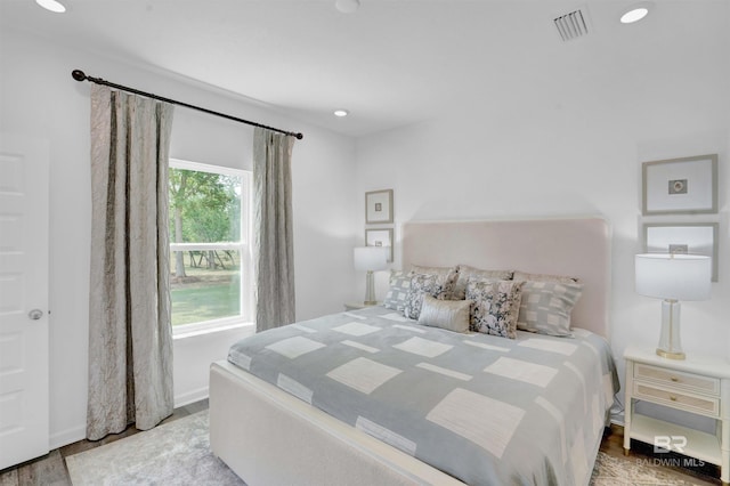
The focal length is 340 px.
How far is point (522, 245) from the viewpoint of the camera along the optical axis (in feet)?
9.64

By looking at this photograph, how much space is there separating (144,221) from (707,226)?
3805 mm

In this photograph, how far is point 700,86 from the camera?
2250 millimetres

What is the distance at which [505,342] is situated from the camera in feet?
7.16

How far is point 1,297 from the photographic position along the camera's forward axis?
203cm

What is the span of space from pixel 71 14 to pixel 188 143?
40.9 inches

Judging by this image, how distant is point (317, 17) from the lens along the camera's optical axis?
6.38 ft

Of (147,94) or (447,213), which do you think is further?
(447,213)

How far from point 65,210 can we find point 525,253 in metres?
3.42

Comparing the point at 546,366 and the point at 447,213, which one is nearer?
the point at 546,366

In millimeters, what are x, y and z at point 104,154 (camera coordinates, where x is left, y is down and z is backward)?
(1777, -603, -2348)

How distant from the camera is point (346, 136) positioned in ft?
13.8

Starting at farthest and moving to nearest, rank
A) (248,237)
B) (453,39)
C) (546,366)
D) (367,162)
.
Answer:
1. (367,162)
2. (248,237)
3. (453,39)
4. (546,366)

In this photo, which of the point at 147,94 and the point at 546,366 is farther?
the point at 147,94

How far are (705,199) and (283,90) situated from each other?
314 centimetres

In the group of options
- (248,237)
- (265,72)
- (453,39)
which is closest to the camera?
(453,39)

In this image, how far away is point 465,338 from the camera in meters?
2.28

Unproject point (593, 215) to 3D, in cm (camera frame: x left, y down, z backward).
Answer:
(-175, -21, -263)

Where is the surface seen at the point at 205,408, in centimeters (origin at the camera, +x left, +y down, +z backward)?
(129, 134, -279)

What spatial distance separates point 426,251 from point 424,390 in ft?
7.21

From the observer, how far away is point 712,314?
221 centimetres

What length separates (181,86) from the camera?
9.14 ft

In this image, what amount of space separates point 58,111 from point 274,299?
6.93ft
